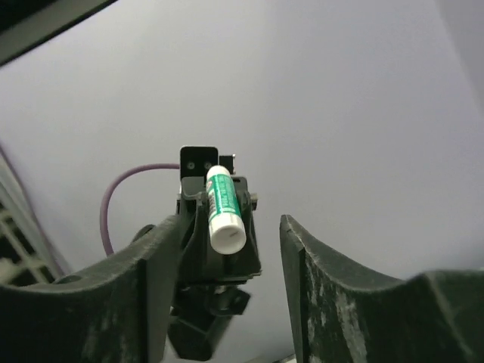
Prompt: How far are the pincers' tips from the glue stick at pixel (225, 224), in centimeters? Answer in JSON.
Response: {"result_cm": 0.5}

